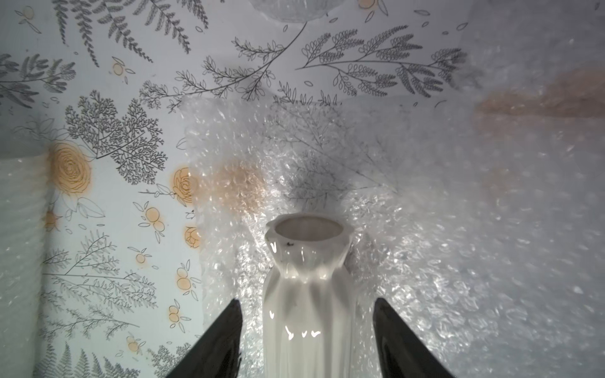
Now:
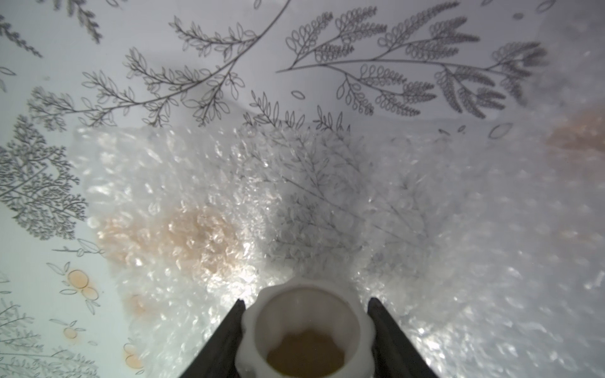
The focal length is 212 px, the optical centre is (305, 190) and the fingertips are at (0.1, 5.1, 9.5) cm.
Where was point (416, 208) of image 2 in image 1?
[386, 159]
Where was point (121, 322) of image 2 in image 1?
[178, 249]
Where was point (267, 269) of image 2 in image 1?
[284, 206]
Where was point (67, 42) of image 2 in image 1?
[169, 53]
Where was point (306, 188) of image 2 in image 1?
[312, 146]
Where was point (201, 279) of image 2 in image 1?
[238, 209]
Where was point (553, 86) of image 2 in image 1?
[471, 75]
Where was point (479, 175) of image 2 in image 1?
[428, 134]
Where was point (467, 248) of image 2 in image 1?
[422, 186]
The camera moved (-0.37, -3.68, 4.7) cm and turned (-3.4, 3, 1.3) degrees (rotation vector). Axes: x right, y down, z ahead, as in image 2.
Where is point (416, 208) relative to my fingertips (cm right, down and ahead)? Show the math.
Same point in image 1: (386, 159)
Lens distortion: small
With the camera's turn undone = (386, 159) rotated by (3.4, -3, -1.3) degrees = (373, 145)
Parallax in y = 145 - 208 = -63 px
Pixels from centre = 145 - 190 = -45 px
Depth = (focal length * move down - pixels from centre * move ahead) / parallax = (212 * (-3.68) - (-45) * 4.7) / (-63) = (-780.16 - (-211.5)) / (-63) = -568.66 / (-63) = 9.0 cm
Right of the camera = (x - centre x) * depth / focal length = (416 - 305) * 9.0 / 212 = 4.7 cm
Down from the camera = (y - centre y) * depth / focal length = (208 - 190) * 9.0 / 212 = 0.8 cm
Offset = (right, down, depth) - fingertips = (4.7, 0.8, 9.0) - (0.1, 5.1, 9.5) = (4.6, -4.3, -0.5) cm
If I closed now, would that point be between the fingertips? no
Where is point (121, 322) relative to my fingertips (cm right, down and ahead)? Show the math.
Same point in image 1: (178, 249)
Lens distortion: small
With the camera's turn undone = (178, 249) rotated by (3.4, -3, -1.3) degrees = (166, 240)
Parallax in y = 240 - 322 = -82 px
Pixels from centre = 240 - 190 = 50 px
Depth = (focal length * move down - pixels from centre * move ahead) / parallax = (212 * (-3.68) - 50 * 4.7) / (-82) = (-780.16 - 235) / (-82) = -1015.16 / (-82) = 12.4 cm
Right of the camera ≈ -10.8 cm
Down from the camera ≈ 7.2 cm
Offset = (right, down, depth) - fingertips = (-10.8, 7.2, 12.4) - (0.1, 5.1, 9.5) = (-10.9, 2.1, 2.9) cm
If I closed now, would that point be between the fingertips? no
